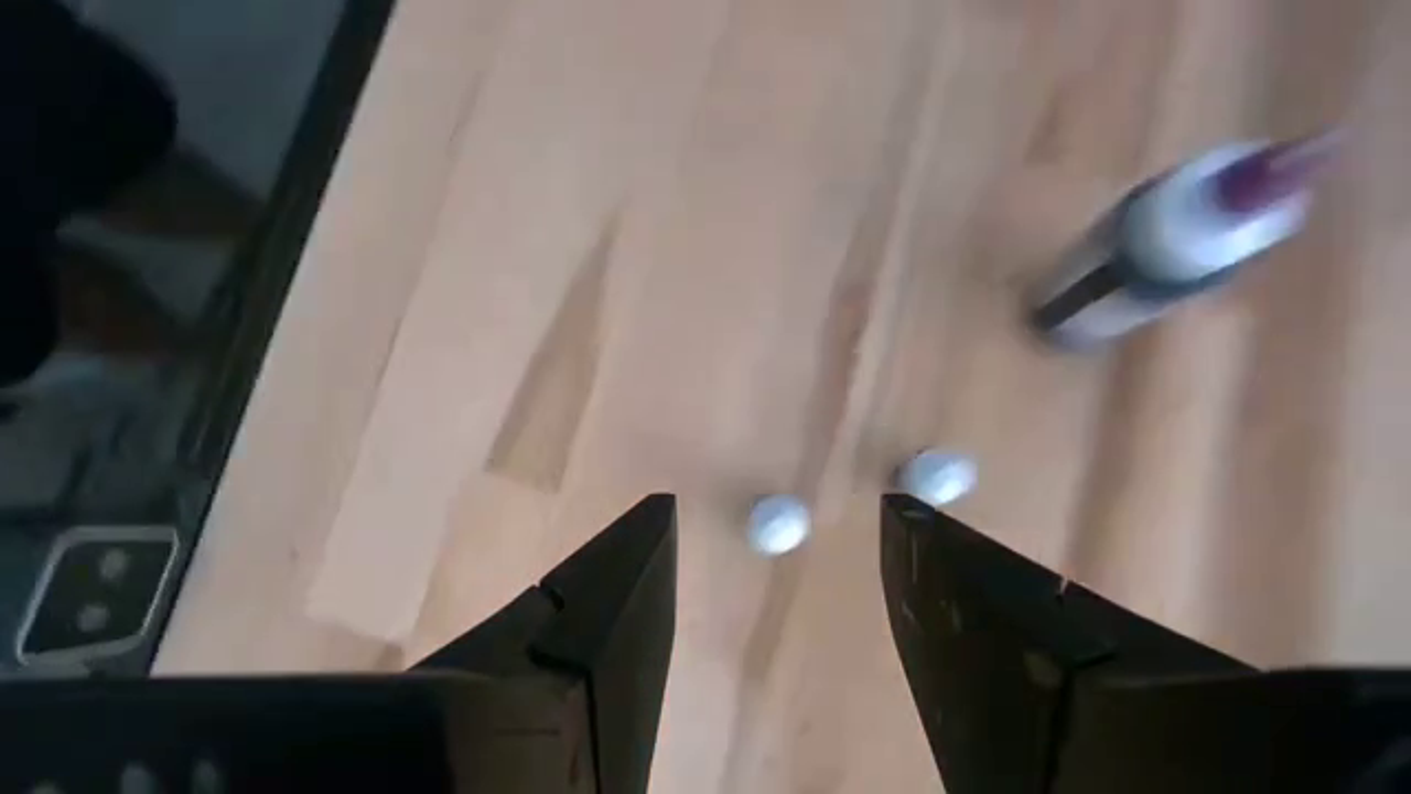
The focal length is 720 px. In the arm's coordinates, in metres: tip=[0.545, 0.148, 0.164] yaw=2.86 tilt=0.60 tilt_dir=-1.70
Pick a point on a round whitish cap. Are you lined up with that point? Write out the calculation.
Round whitish cap: at (781, 510)
Where the gripper would land if lowered straight down: (785, 545)
Error right in the picture: about -0.001 m
Error up in the picture: about 0.010 m
Picture right, in the arm's axes = (cos(yaw), sin(yaw)) = (cos(2.86), sin(2.86)) = (-0.961, 0.278)
Picture up, in the arm's axes = (-sin(yaw), cos(yaw)) = (-0.278, -0.961)
Move = error right * picture right + error up * picture up = -0.001 * (-0.961, 0.278) + 0.010 * (-0.278, -0.961) = (-0.002, -0.010) m
Target = tip + move = (0.545, 0.148) + (-0.002, -0.010) = (0.543, 0.138) m
Length of the move = sqrt((-0.002)^2 + (-0.010)^2) = 0.010 m
Lined up (within 0.02 m)? 0.010 < 0.02, so yes
